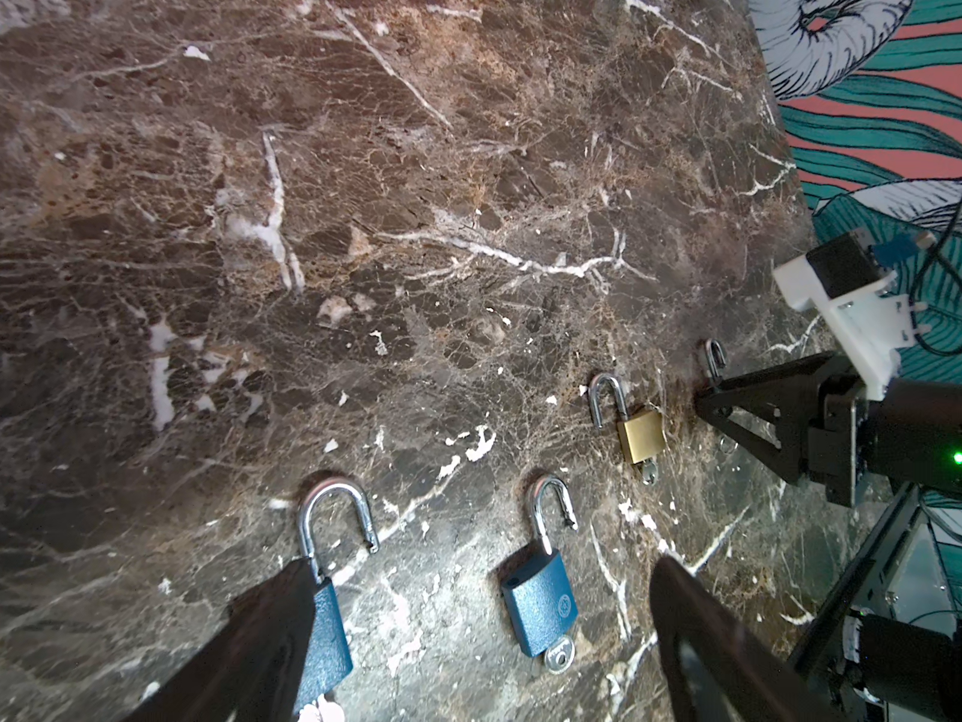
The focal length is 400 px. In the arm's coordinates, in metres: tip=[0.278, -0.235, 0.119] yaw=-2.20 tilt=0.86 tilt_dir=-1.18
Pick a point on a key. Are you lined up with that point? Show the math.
Key: pixel (650, 471)
Spot straight below the gripper: (351, 520)
Gap right in the image ≈ 0.201 m
Gap up in the image ≈ 0.014 m
Image right, in the arm's axes = (cos(yaw), sin(yaw)) = (cos(-2.20), sin(-2.20)) = (-0.589, -0.808)
Image up, in the arm's axes = (-sin(yaw), cos(yaw)) = (0.808, -0.589)
Move = gap right × image right + gap up × image up = 0.201 × (-0.589, -0.808) + 0.014 × (0.808, -0.589) = (-0.107, -0.171) m
Goal = tip + move = (0.278, -0.235) + (-0.107, -0.171) = (0.171, -0.406) m
Length of the move = √((-0.107)² + (-0.171)²) = 0.202 m
Lined up (within 0.02 m)? 0.202 ≥ 0.02, so no
